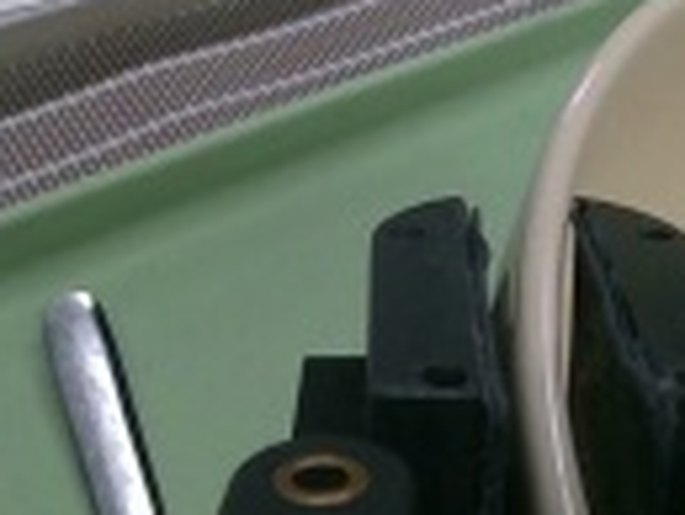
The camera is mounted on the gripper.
Question: How far from the camera would you say point (61, 326) is? Answer in cm. No need to be exact. Leave out the unit.
Answer: 18

Question: How far does point (305, 236) lie from the point of view of this shot? Answer in cm. No need to be exact. Leave out the unit.
Answer: 20

Question: Does point (29, 395) appear closer to the camera than point (246, 7) in this picture? (yes/no)
Answer: Yes

Question: the depth at point (193, 347)? Answer in cm. No need to be exact. Leave out the unit.
Answer: 18

Question: From the camera, how far is point (262, 284)? Answer in cm. No need to be exact. Leave out the unit.
Answer: 19

Question: In this picture, how far from the camera is point (87, 469)? Answer in cm. No need to be exact. Leave out the unit.
Answer: 17

Question: Compute the norm of the vector from point (305, 236) to point (29, 395). Answer in cm. No need to be exact. Leave out the unit.
Answer: 5

